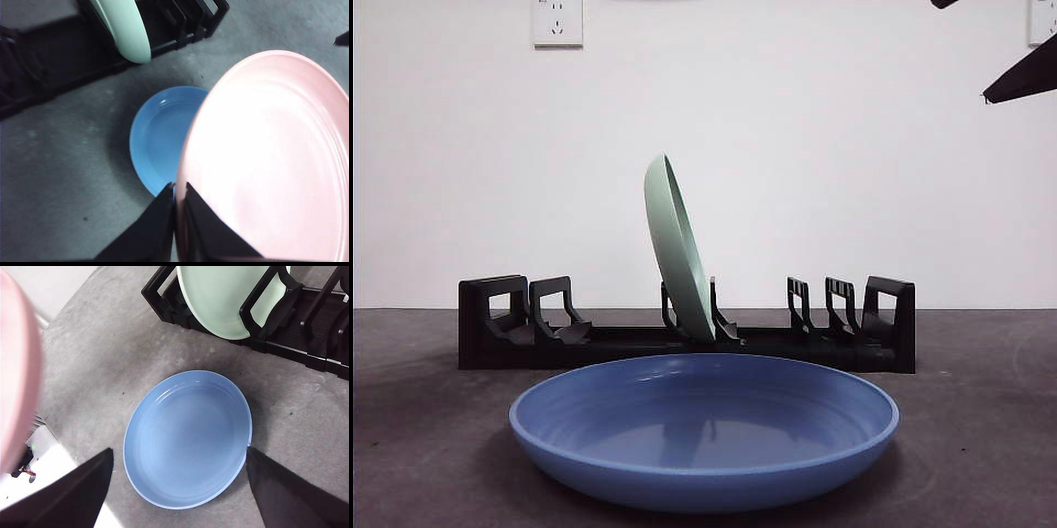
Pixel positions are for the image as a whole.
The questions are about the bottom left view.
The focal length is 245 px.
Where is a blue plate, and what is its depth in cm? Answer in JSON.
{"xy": [188, 438], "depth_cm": 35.7}
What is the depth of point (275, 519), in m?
0.093
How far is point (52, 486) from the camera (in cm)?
8.6
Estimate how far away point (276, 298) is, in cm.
37.1
